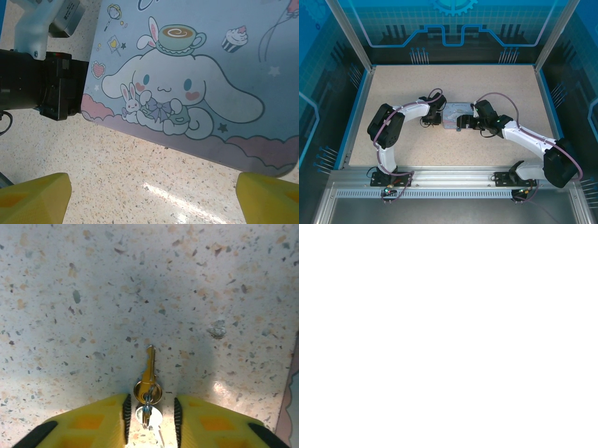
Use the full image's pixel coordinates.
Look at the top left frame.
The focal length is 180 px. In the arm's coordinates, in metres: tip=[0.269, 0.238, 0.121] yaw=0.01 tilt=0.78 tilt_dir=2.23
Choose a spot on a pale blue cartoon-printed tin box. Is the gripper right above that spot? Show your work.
Pale blue cartoon-printed tin box: at (196, 56)
Going straight down, the gripper lands at: (208, 159)
Error right in the picture ≈ 0.016 m (measured in the arm's xy plane; from this camera angle, the point appears left of the landing spot)
Error up in the picture ≈ 0.076 m
Picture right, in the arm's axes = (cos(yaw), sin(yaw)) = (cos(0.01), sin(0.01)) = (1.000, 0.010)
Picture up, in the arm's axes = (-sin(yaw), cos(yaw)) = (-0.010, 1.000)
Move = error right × picture right + error up × picture up = 0.016 × (1.000, 0.010) + 0.076 × (-0.010, 1.000) = (0.015, 0.076) m
Target = tip + move = (0.269, 0.238) + (0.015, 0.076) = (0.284, 0.314) m
Length of the move = √(0.015² + 0.076²) = 0.077 m
Lined up (within 0.02 m)? 0.077 ≥ 0.02, so no
